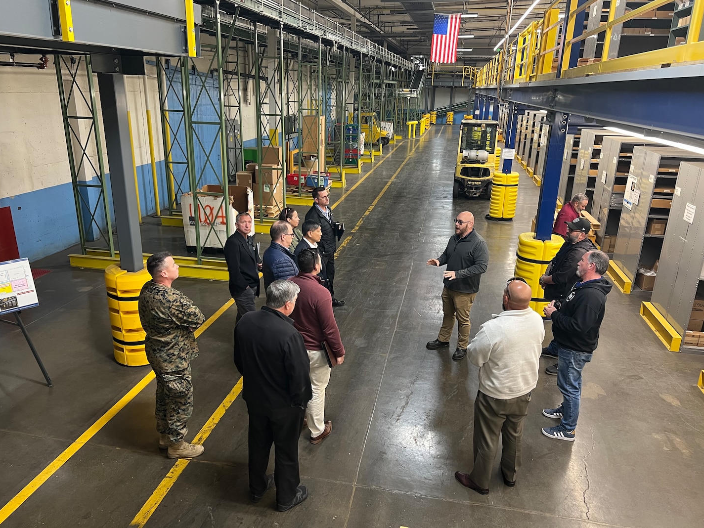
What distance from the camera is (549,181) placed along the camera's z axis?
8.17 m

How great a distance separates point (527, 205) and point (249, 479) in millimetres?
15510

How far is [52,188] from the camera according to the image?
11.2 meters

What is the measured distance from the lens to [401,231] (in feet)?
46.1

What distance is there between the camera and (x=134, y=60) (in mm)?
6020

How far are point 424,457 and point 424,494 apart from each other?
1.71 ft

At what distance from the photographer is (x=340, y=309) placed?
28.5 ft

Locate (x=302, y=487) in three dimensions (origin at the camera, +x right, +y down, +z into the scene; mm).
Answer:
(-472, 2118, 4528)

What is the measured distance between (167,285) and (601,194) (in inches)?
442

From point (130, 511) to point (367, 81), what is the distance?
29.0m

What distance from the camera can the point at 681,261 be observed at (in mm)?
7786

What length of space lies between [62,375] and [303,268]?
418cm

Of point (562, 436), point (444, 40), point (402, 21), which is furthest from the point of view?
point (402, 21)

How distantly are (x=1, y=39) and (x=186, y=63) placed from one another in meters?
4.50

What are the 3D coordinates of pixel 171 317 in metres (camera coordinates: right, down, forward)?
(-1.71, 0.51, 4.51)

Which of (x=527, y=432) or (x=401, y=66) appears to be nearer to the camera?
(x=527, y=432)

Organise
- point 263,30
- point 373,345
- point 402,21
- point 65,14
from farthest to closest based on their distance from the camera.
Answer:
point 402,21 > point 263,30 > point 373,345 > point 65,14

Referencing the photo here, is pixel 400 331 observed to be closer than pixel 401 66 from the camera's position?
Yes

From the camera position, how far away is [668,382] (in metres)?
6.66

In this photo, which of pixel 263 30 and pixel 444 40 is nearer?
pixel 263 30

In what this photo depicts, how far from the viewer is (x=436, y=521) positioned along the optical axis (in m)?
4.34

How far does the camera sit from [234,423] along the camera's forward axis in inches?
220

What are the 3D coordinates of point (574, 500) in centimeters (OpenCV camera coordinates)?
(215, 228, 462)
